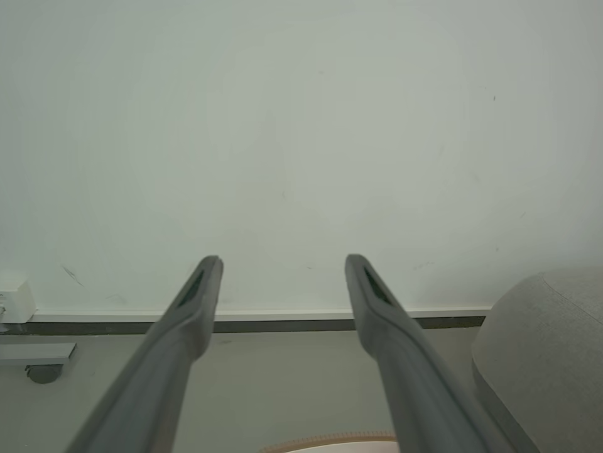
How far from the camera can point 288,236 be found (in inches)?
27.47

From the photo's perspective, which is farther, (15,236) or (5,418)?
(15,236)

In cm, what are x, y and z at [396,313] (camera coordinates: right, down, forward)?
(2.5, 2.3, 8.1)

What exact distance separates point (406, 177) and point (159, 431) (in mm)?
695

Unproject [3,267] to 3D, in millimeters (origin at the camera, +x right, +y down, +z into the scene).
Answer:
(-660, 90, 606)

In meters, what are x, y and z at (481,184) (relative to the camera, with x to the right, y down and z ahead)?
(0.407, -0.095, 0.725)

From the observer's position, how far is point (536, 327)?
52.4cm

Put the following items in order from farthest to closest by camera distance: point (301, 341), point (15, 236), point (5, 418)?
point (301, 341)
point (15, 236)
point (5, 418)

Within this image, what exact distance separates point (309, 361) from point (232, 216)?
1.309 feet

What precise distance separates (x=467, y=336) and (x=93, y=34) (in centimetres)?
109.6

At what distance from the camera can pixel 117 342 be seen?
2.286 ft

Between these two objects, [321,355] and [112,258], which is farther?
[321,355]

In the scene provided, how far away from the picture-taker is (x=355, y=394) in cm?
67.0

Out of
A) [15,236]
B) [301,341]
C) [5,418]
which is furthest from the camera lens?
[301,341]

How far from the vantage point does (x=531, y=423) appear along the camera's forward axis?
1.664 feet

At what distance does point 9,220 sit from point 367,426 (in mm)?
848

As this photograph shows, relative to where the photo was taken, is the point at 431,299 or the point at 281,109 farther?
the point at 431,299

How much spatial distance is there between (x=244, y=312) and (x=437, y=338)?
535mm

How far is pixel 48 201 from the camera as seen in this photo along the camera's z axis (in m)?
0.571

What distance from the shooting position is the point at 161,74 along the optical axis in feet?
1.719

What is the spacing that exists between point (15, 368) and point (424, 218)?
984mm

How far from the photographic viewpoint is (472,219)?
0.762 metres

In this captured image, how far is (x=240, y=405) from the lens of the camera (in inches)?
23.90
